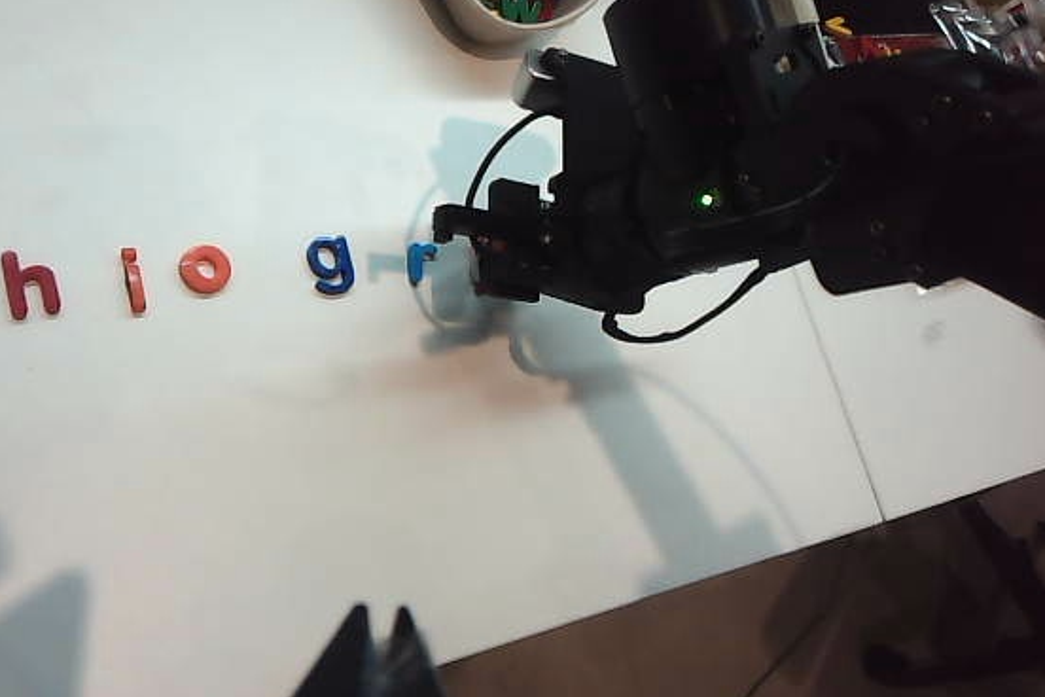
A grasp on the red letter at pixel <201, 254> requires a jaw opening of about 24 mm.
Relative to the camera, the red letter at pixel <201, 254> sits at a depth of 433 mm.
